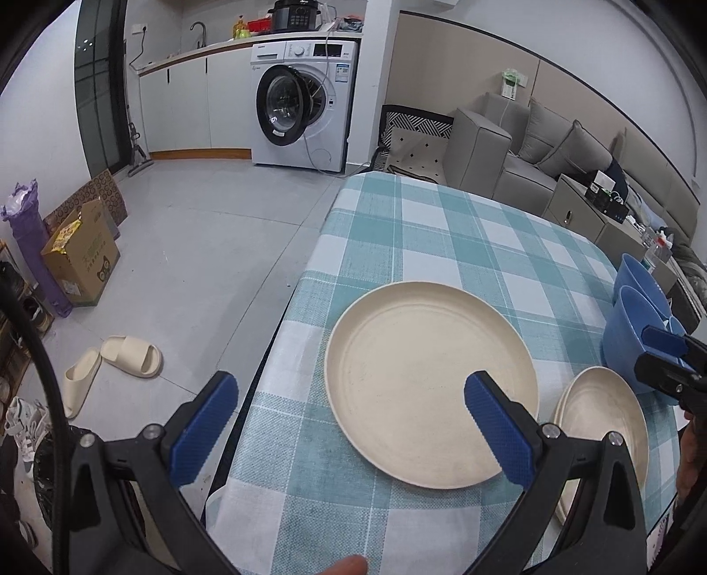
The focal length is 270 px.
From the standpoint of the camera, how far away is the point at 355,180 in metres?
0.485

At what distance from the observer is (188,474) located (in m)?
0.057

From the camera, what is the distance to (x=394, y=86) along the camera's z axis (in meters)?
1.505

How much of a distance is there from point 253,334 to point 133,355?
1.243ft

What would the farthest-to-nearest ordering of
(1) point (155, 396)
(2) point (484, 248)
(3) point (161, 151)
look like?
(3) point (161, 151) → (1) point (155, 396) → (2) point (484, 248)

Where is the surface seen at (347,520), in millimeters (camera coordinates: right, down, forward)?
(-3, 157, 139)

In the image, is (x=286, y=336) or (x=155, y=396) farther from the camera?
(x=155, y=396)

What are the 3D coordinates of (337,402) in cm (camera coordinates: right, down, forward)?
(-1.0, 8.0, 18.8)

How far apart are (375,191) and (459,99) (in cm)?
172.0

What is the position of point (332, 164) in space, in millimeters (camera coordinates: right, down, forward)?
(-118, -778, 1502)

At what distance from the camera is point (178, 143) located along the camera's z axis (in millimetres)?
1604

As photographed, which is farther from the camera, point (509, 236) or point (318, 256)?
point (509, 236)

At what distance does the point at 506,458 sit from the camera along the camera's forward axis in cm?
6.7

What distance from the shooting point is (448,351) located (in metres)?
0.244

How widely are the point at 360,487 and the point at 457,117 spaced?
1987mm

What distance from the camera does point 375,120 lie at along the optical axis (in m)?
1.399

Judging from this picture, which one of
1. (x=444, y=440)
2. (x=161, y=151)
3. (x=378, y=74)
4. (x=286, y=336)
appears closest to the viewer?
(x=444, y=440)

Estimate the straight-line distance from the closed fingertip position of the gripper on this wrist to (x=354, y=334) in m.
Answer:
0.107

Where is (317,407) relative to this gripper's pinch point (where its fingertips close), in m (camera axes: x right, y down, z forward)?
(-0.026, 0.054, 0.068)

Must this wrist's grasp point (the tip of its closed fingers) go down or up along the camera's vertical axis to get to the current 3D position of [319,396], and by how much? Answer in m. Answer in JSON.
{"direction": "down", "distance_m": 0.047}

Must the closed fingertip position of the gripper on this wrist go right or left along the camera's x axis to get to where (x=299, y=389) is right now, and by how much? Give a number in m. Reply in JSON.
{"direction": "left", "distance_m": 0.042}

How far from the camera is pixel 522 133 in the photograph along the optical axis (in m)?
1.342

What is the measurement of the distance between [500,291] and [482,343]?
106 millimetres

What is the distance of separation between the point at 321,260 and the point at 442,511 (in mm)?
284

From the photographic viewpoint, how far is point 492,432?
8.1 centimetres

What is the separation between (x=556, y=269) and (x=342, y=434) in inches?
17.49

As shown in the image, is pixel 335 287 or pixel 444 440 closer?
pixel 444 440
